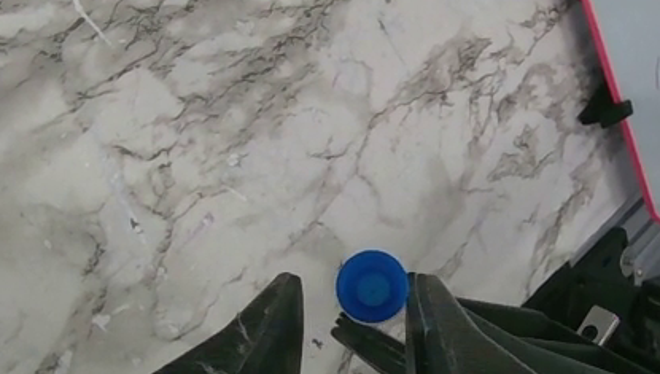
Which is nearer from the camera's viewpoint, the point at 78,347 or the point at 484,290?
the point at 78,347

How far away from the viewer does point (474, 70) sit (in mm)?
485

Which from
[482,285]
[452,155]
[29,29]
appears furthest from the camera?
[482,285]

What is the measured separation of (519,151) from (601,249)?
0.161m

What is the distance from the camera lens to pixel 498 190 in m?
0.513

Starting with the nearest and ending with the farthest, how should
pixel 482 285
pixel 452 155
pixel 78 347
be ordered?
pixel 78 347
pixel 452 155
pixel 482 285

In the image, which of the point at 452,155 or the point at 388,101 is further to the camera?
the point at 452,155

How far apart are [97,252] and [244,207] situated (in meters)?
0.079

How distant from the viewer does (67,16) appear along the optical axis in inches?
12.05

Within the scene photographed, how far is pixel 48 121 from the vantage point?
0.303 m

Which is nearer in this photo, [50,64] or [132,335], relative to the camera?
[50,64]

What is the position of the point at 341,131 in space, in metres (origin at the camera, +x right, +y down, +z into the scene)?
(0.008, -0.033, 0.409)

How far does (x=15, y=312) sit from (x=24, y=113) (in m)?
0.083

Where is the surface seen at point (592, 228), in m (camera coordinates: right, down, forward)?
(0.240, 0.038, 0.608)

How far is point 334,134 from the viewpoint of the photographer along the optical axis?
1.331 ft

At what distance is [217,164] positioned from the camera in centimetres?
35.8

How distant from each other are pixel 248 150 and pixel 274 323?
26.4 cm

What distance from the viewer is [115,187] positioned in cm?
32.4

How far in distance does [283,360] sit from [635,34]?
516 mm

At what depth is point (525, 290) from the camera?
545 millimetres

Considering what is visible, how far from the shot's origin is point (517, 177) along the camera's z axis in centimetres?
52.9

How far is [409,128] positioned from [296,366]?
0.323 meters

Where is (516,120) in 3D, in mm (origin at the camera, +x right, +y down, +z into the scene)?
(144, -51, 522)
